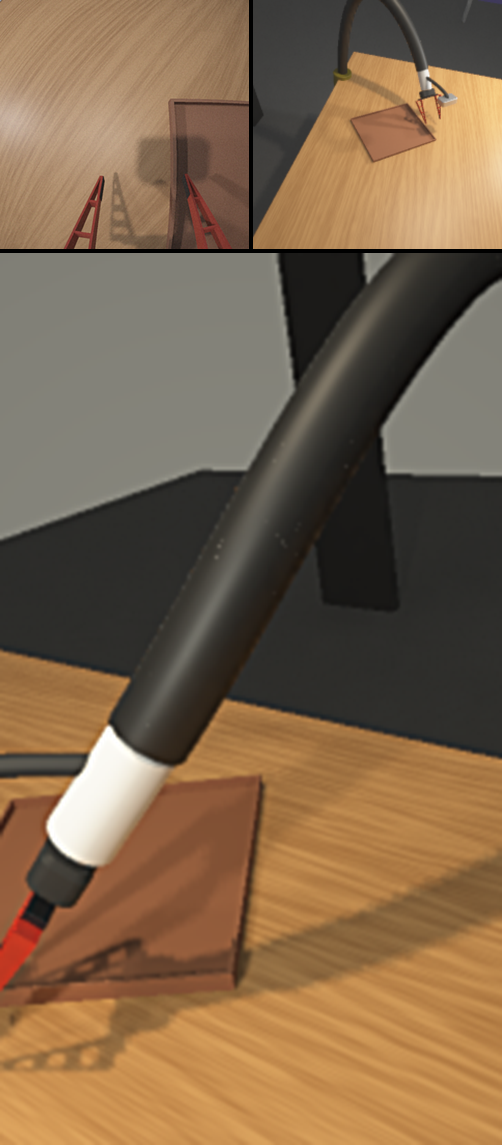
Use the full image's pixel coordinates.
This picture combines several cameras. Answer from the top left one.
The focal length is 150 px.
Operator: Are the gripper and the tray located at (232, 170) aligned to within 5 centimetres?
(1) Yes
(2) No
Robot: (2) No
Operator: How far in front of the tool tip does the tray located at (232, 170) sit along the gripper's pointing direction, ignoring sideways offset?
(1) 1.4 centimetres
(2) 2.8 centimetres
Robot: (1) 1.4 centimetres
